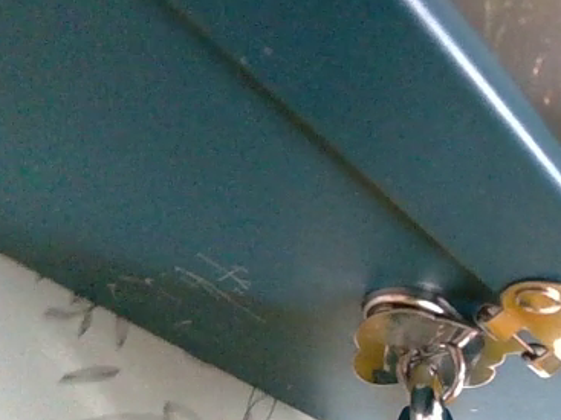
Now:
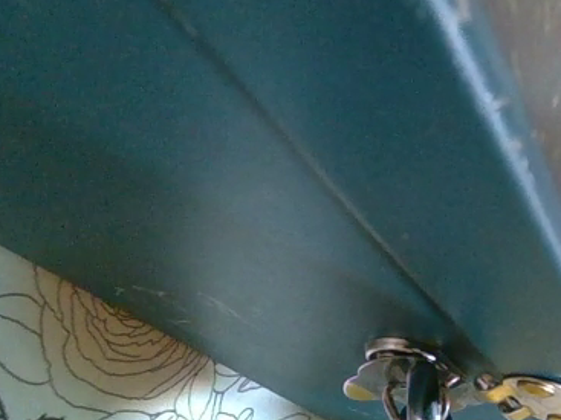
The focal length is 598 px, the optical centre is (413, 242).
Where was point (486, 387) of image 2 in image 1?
moved
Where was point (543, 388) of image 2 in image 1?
moved
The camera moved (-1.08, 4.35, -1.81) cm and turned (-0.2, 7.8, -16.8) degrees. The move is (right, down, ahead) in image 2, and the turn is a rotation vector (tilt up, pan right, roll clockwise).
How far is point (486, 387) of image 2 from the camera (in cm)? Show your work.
In image 1: it moved, so can't triangulate
Depth ≈ 9.1 cm
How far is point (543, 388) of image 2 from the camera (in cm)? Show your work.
In image 1: it moved, so can't triangulate
Depth ≈ 8.5 cm
